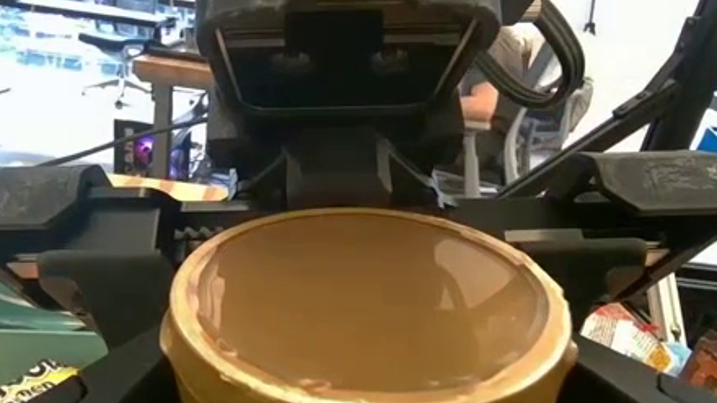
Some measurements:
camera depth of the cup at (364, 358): 7.2 cm.
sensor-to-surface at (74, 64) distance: 401.3 cm.
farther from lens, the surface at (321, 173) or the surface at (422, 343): The surface at (321, 173).
